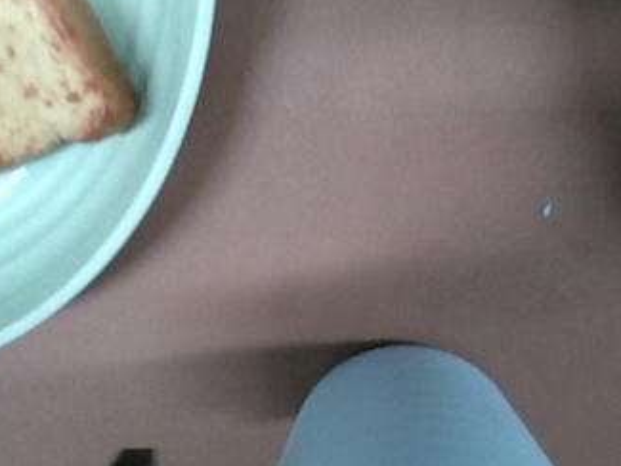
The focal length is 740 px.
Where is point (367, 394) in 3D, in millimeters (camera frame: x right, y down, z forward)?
(13, 35, 163)

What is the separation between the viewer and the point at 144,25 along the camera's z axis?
158 mm

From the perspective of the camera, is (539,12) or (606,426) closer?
(539,12)

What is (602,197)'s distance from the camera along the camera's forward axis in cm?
17.7

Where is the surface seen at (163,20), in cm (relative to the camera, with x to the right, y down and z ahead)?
(-3.1, -4.5, 15.6)

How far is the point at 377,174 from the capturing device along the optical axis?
17.8 centimetres

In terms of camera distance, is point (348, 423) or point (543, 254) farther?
point (543, 254)

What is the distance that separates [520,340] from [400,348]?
0.031 meters

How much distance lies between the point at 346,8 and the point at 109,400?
11.9cm

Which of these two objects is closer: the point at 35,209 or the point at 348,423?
the point at 348,423

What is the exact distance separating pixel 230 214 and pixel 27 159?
4.9cm

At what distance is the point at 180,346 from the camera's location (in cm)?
19.5

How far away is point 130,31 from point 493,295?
0.106 metres

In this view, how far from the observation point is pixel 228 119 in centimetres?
17.6

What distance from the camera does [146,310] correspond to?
7.56 inches

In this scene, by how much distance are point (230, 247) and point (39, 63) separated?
63 millimetres

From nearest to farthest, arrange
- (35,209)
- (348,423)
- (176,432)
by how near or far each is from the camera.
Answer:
(348,423) < (35,209) < (176,432)

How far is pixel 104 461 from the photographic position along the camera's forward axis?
20.7 cm

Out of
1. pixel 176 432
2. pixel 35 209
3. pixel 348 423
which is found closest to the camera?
pixel 348 423

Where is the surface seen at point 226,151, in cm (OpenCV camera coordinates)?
(-2.0, -1.9, 17.8)

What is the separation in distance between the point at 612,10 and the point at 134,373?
0.148 m

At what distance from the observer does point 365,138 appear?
6.91 inches

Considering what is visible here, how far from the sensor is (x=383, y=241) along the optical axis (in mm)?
183
